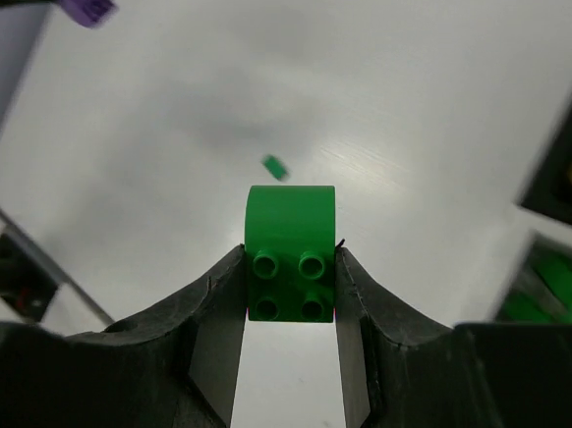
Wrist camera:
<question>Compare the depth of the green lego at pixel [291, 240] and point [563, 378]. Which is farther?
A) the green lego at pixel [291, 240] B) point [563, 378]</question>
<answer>A) the green lego at pixel [291, 240]</answer>
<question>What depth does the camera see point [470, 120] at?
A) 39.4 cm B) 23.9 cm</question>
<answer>A) 39.4 cm</answer>
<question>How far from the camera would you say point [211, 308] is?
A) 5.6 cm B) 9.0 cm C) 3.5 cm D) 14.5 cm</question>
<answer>B) 9.0 cm</answer>
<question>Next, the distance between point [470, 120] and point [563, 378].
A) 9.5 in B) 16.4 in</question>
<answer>B) 16.4 in</answer>
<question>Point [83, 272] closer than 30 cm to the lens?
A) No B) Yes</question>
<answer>A) No</answer>
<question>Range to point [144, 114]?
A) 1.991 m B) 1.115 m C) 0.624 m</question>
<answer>C) 0.624 m</answer>
